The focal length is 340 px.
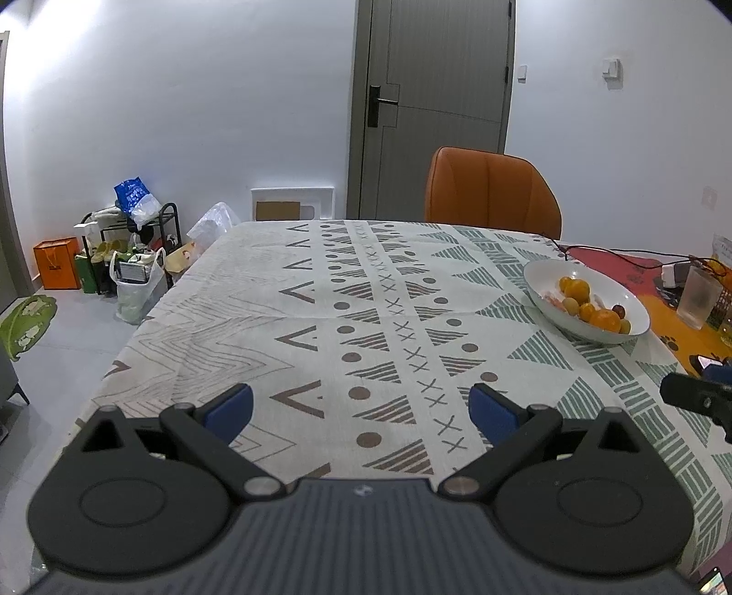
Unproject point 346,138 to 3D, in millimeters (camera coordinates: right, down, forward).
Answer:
(-85, -869, 1625)

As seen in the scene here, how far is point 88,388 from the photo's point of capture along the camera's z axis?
1.092m

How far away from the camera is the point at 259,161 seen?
5.375 ft

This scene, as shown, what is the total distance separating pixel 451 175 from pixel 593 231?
695 millimetres

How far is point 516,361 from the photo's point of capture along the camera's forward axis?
32.2 cm

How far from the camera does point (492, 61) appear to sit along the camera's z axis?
1425 millimetres

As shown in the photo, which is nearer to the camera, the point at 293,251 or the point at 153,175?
the point at 293,251

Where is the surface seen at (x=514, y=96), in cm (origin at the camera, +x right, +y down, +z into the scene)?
(84.0, -116.5, 149.6)

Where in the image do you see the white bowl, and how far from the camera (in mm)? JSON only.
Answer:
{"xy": [549, 316], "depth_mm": 371}

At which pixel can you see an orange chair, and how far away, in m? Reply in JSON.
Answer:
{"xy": [492, 192], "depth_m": 0.929}

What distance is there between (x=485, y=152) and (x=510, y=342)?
805 mm

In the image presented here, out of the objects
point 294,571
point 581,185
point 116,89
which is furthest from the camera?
point 116,89

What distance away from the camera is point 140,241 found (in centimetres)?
160.4

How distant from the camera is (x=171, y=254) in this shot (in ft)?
5.153

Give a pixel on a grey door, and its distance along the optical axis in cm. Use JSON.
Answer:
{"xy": [435, 105], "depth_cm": 155.7}

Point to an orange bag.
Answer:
(57, 263)

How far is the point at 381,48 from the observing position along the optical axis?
1377mm

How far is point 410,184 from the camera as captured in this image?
69.88 inches

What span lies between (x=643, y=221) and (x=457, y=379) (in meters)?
1.032

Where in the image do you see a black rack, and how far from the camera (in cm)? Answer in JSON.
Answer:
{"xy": [137, 238], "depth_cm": 159.3}

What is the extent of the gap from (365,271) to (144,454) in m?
0.411

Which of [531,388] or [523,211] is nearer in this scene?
[531,388]
